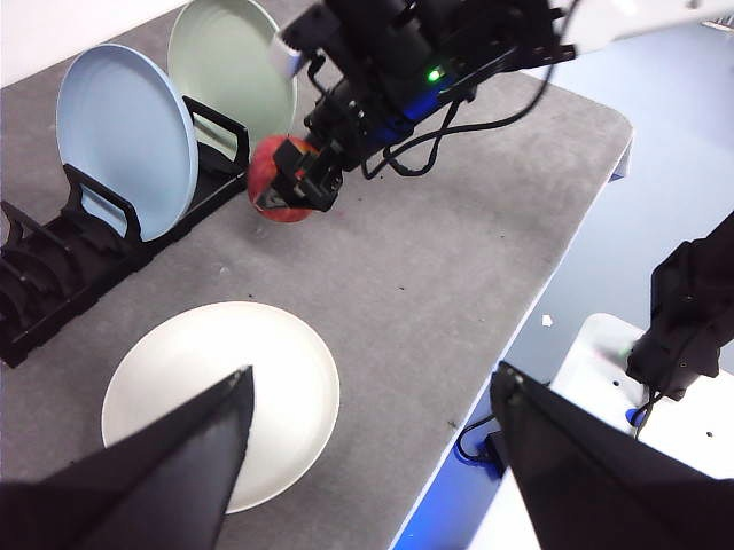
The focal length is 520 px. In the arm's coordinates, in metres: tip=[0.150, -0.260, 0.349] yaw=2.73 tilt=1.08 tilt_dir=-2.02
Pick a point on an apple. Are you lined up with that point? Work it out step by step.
Apple: at (262, 169)
Where the gripper would land if it went straight down: below the picture
Offset right in the picture ≈ -0.092 m
Offset up in the picture ≈ 0.325 m
Picture right, in the arm's axes = (cos(yaw), sin(yaw)) = (cos(2.73), sin(2.73)) = (-0.916, 0.400)
Picture up, in the arm's axes = (-sin(yaw), cos(yaw)) = (-0.400, -0.916)
Move = offset right × picture right + offset up × picture up = -0.092 × (-0.916, 0.400) + 0.325 × (-0.400, -0.916) = (-0.046, -0.335) m
Target = tip + move = (0.150, -0.260) + (-0.046, -0.335) = (0.104, -0.595) m
Length of the move = √((-0.046)² + (-0.335)²) = 0.338 m
Lined up (within 0.02 m)? 0.338 ≥ 0.02, so no
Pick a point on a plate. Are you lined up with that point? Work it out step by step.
Plate: at (275, 401)
Where the gripper would land if it went straight down: below the picture
Offset right in the picture ≈ -0.071 m
Offset up in the picture ≈ 0.164 m
Picture right, in the arm's axes = (cos(yaw), sin(yaw)) = (cos(2.73), sin(2.73)) = (-0.916, 0.400)
Picture up, in the arm's axes = (-sin(yaw), cos(yaw)) = (-0.400, -0.916)
Move = offset right × picture right + offset up × picture up = -0.071 × (-0.916, 0.400) + 0.164 × (-0.400, -0.916) = (-0.001, -0.179) m
Target = tip + move = (0.150, -0.260) + (-0.001, -0.179) = (0.149, -0.439) m
Length of the move = √((-0.001)² + (-0.179)²) = 0.179 m
Lined up (within 0.02 m)? 0.179 ≥ 0.02, so no
